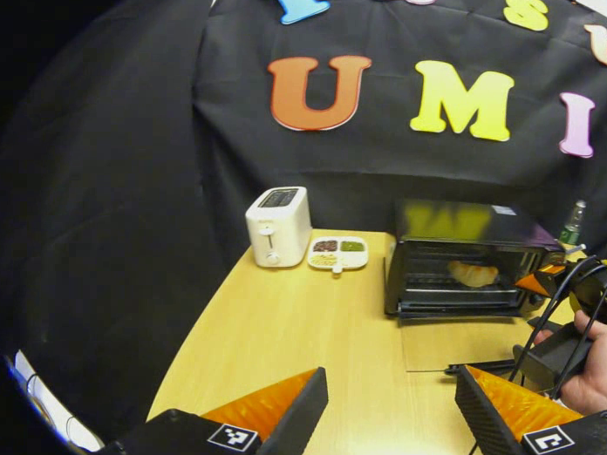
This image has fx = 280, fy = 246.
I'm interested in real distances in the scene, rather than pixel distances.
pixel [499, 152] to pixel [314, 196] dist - 0.61 metres
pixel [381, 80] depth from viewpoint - 0.70 metres
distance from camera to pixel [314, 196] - 0.87 metres
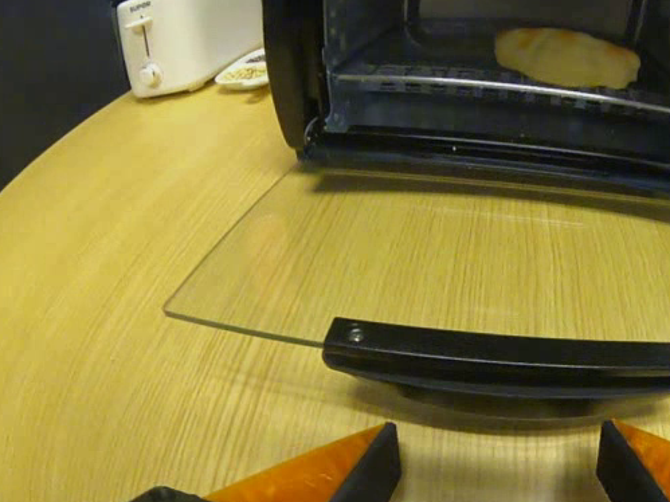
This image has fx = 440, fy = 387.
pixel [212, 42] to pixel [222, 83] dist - 0.08 metres
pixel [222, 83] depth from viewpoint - 0.44 metres
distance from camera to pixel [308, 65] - 0.23 metres
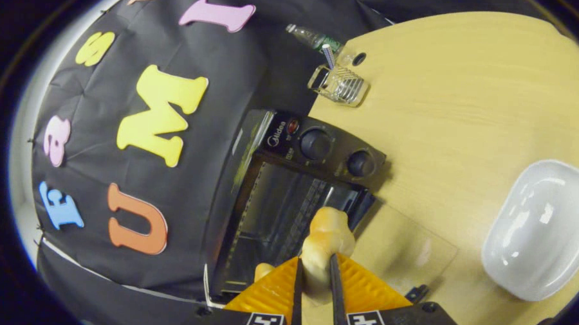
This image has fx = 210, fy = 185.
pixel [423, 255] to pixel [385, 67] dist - 0.41 metres
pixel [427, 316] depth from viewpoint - 0.04 metres
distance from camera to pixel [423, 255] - 0.18 metres
